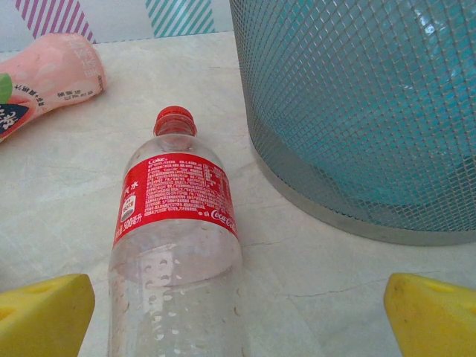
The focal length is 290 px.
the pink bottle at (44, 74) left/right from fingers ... left 17.1 cm
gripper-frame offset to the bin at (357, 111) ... right 5.1 cm, up 4.3 cm, forward 5.9 cm
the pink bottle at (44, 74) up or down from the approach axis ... up
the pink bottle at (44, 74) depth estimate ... 25.8 cm
